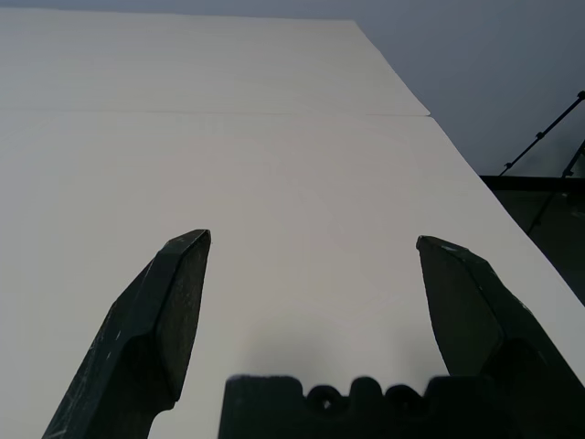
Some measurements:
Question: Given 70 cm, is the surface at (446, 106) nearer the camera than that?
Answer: no

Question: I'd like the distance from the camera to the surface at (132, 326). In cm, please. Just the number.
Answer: 7.2

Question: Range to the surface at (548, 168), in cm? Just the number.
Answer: 152.1

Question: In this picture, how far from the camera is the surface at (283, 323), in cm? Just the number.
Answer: 19.7

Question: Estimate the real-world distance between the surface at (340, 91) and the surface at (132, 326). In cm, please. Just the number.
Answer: 46.9

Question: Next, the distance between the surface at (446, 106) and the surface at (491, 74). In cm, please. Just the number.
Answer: 16.7

